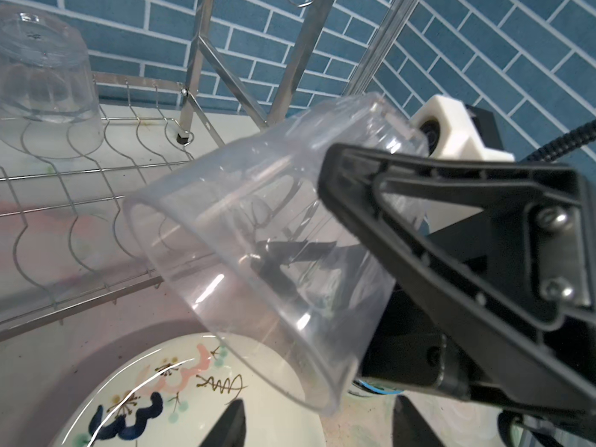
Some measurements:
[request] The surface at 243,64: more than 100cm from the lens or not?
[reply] No.
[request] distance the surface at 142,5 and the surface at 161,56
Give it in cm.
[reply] 6.7cm.
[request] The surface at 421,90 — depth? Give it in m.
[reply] 0.643m.
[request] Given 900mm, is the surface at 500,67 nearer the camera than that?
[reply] Yes.
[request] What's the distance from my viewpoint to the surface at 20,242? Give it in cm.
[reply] 29.1cm.
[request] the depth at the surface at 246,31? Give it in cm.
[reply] 51.7cm.
